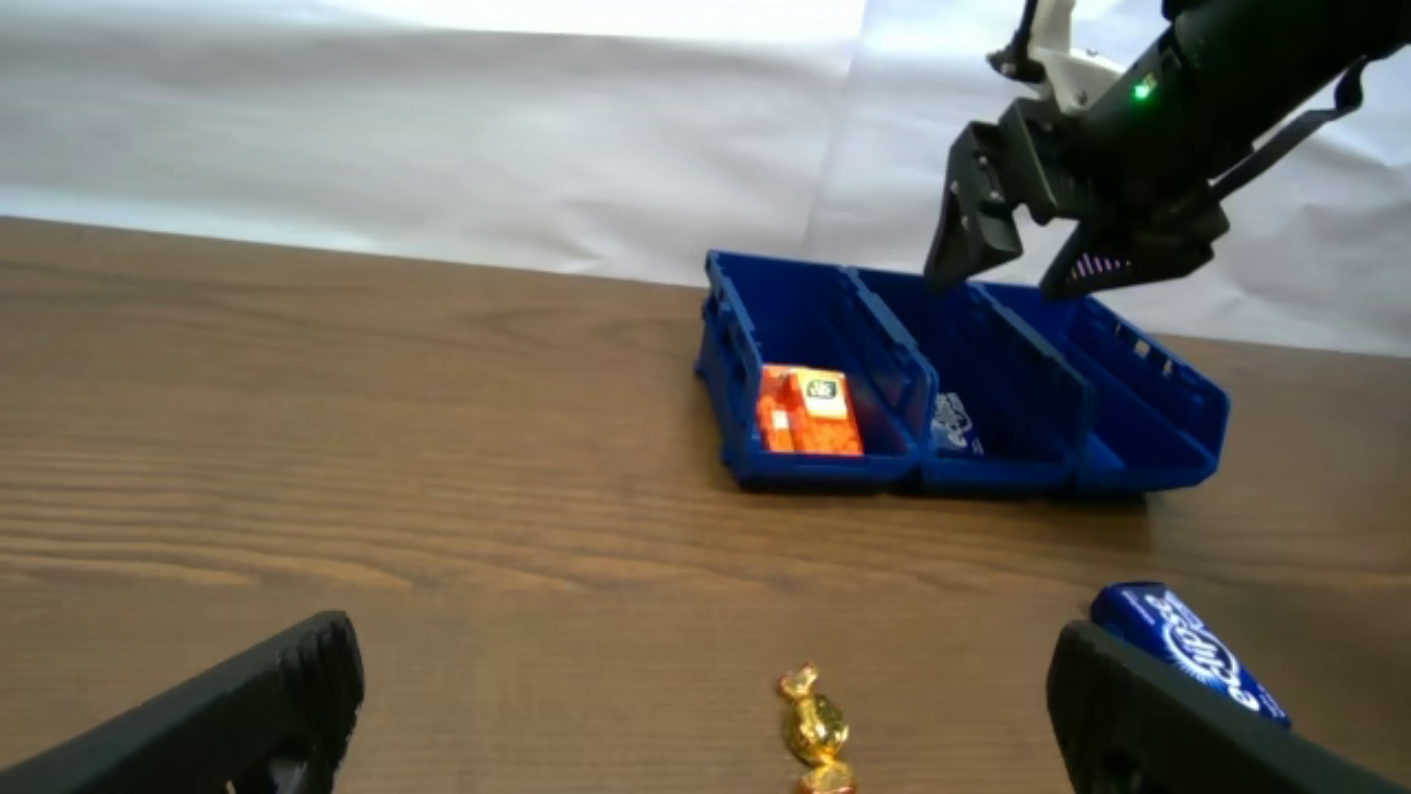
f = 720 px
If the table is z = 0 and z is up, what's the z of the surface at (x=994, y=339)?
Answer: 6.4 centimetres
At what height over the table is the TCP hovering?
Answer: 16.6 centimetres
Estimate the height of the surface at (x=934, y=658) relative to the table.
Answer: 0.0 centimetres
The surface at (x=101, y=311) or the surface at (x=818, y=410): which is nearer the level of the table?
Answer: the surface at (x=101, y=311)
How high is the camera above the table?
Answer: 24.7 centimetres
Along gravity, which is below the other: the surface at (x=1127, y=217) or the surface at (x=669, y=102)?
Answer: the surface at (x=669, y=102)
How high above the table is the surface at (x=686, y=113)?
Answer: 14.1 centimetres
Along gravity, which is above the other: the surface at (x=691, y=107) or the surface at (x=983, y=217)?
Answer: the surface at (x=983, y=217)
